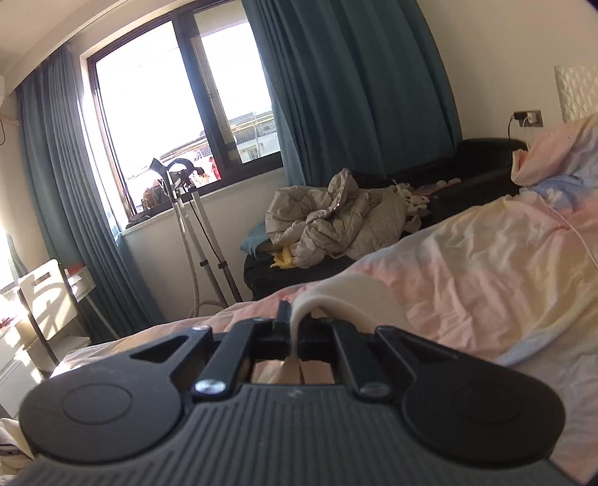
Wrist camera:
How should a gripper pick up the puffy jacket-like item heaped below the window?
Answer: Pinch a thick fold of the fabric firmly and lift it slowly so it doesn't snag or drag other things along.
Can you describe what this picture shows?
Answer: It shows a sunlit bedroom with a rumpled pastel bed, a window between long blue-green curtains, a heap of clothing on something dark, and a black gripper in the foreground.
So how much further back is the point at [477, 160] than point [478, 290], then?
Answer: 0.93m
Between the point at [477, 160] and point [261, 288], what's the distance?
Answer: 1.44m
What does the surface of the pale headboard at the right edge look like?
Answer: It has a quilted, padded-looking texture.
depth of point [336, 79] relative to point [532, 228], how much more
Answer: 0.94m
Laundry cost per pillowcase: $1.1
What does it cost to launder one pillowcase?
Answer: It costs $1.1 per pillowcase.
